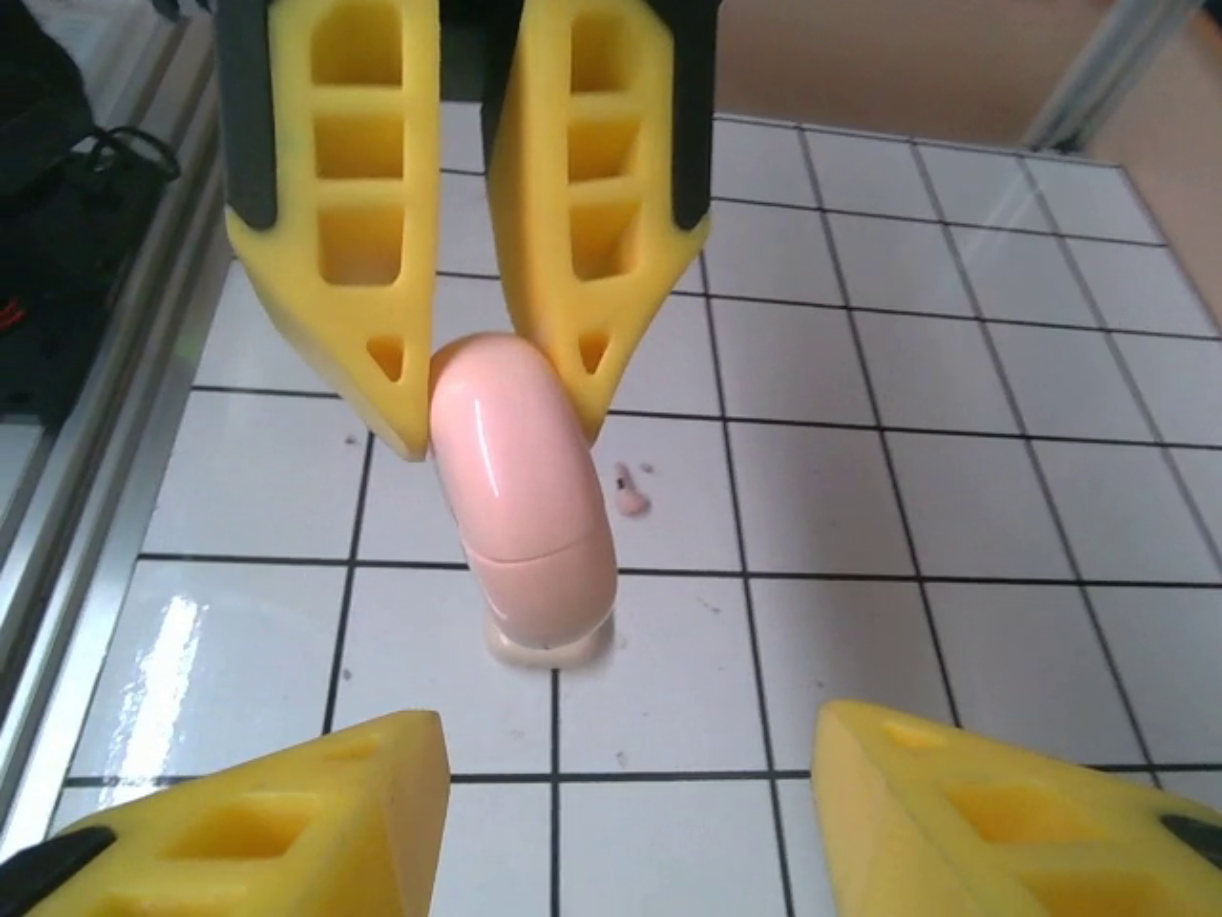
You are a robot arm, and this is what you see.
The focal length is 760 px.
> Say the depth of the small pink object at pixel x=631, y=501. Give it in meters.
0.402 m.
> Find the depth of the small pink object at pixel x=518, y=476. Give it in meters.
0.096 m.
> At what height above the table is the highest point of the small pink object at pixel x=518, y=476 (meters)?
0.276 m.
